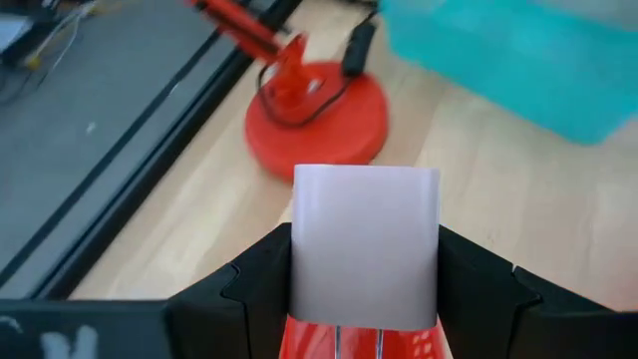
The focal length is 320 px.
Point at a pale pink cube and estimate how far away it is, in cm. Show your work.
Location: (366, 244)
Edge pixels: (362, 326), (366, 165)
Apparent size = sqrt((366 - 362)^2 + (326 - 165)^2) = 161 px
True size ≈ 4.0 cm
Distance = focal length * true size / apparent size = 320 * 4.0 / 161 = 8.0 cm
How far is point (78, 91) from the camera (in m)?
1.881
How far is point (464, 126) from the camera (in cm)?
30.9
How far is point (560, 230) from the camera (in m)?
0.243
